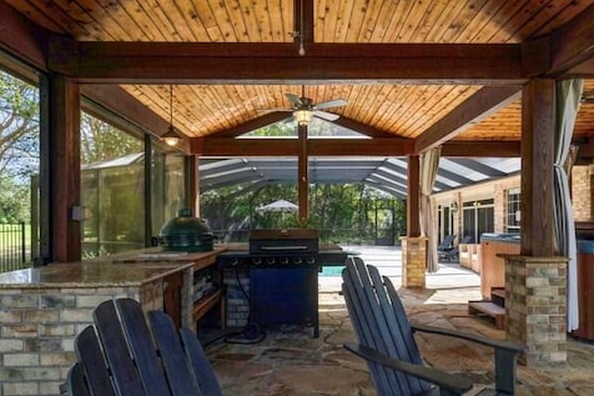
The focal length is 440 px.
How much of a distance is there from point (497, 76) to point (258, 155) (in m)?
4.83

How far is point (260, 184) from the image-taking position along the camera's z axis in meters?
14.0

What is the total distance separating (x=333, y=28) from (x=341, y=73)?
27.3 inches

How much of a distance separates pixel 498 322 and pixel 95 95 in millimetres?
4851

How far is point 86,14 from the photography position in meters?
3.33

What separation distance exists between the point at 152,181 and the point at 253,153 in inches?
84.5

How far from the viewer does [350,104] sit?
272 inches

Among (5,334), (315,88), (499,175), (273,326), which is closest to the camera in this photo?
(5,334)

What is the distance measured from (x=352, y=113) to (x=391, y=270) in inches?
162

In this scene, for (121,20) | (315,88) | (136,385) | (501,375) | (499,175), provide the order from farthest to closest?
(499,175), (315,88), (121,20), (501,375), (136,385)

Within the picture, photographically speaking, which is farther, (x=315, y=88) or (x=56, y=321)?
(x=315, y=88)

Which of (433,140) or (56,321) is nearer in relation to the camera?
(56,321)

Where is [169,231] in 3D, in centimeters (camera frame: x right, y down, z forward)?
(-124, 32, 435)

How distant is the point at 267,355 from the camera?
4.07 metres

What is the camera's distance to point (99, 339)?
4.44 feet

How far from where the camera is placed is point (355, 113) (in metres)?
7.33

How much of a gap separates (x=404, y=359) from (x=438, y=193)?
43.7 feet

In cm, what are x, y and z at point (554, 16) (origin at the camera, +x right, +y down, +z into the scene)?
(198, -139, 326)

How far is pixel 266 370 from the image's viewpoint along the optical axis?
3.69 metres

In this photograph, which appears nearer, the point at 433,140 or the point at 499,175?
the point at 433,140

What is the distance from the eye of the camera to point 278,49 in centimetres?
370

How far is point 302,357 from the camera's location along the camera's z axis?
13.1ft

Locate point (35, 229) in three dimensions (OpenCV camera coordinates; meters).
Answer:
(-2.07, 0.24, 3.61)
